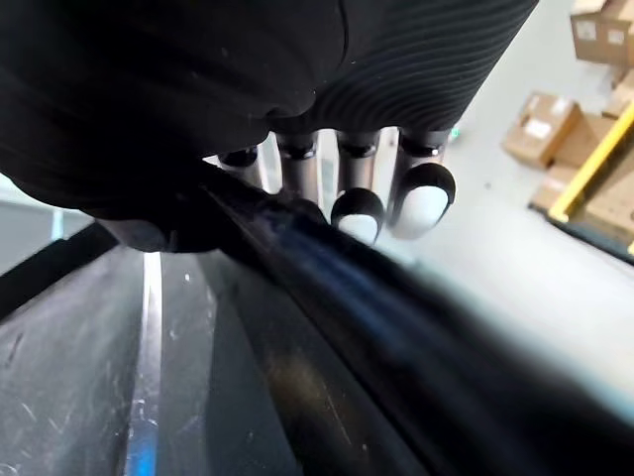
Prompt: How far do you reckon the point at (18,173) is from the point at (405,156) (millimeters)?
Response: 114 mm.

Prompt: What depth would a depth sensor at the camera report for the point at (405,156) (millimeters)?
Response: 116 mm.

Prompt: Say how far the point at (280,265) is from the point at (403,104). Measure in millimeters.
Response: 57 mm.

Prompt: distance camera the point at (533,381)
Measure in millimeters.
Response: 51 mm.

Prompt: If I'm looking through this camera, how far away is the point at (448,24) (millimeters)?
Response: 56 mm.

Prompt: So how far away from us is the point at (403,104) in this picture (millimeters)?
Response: 81 mm.

